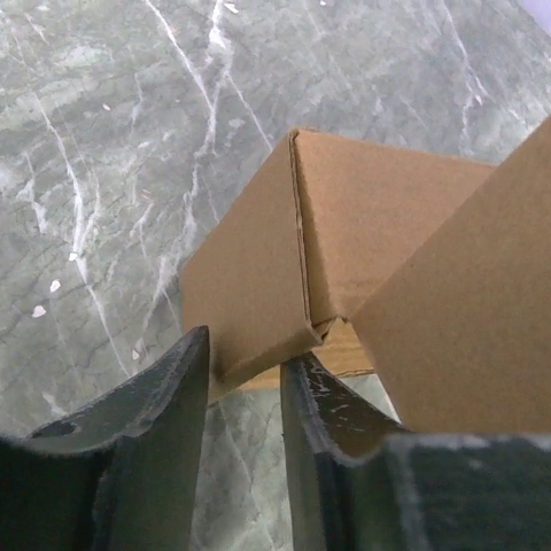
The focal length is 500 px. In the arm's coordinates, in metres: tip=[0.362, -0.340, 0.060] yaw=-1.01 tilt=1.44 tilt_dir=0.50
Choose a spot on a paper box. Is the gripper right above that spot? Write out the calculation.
Paper box: at (535, 280)
Where the gripper would land: (244, 336)
Offset right in the picture ≈ 0.014 m
Offset up in the picture ≈ -0.023 m, ignoring height (the point only appears above the landing spot because of the viewpoint)
Picture right, in the arm's axes = (cos(yaw), sin(yaw)) = (cos(-1.01), sin(-1.01)) = (0.532, -0.847)
Picture up, in the arm's axes = (-sin(yaw), cos(yaw)) = (0.847, 0.532)
Move = offset right × picture right + offset up × picture up = 0.014 × (0.532, -0.847) + (-0.023) × (0.847, 0.532) = (-0.012, -0.024) m
Target = tip + move = (0.362, -0.340) + (-0.012, -0.024) = (0.350, -0.364) m
Length of the move = √((-0.012)² + (-0.024)²) = 0.027 m
Lined up (within 0.02 m)? 0.027 ≥ 0.02, so no
